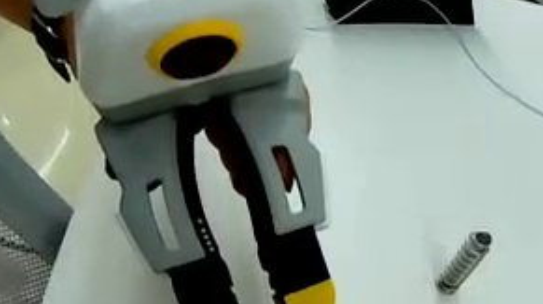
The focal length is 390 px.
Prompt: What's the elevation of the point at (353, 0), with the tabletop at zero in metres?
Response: 0.026 m.

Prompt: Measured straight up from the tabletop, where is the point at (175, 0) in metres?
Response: 0.187 m.

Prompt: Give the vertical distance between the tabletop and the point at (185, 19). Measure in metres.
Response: 0.182 m.

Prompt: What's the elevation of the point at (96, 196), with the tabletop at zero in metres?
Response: 0.000 m.

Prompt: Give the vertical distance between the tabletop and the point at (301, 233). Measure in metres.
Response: 0.099 m.

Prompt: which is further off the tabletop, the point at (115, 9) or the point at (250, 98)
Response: The point at (115, 9).

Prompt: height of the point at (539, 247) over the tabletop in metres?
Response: 0.000 m.

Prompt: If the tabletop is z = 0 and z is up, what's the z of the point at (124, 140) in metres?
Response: 0.126 m.

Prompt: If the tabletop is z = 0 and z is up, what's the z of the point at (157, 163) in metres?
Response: 0.120 m.

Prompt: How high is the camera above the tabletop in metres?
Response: 0.226 m.

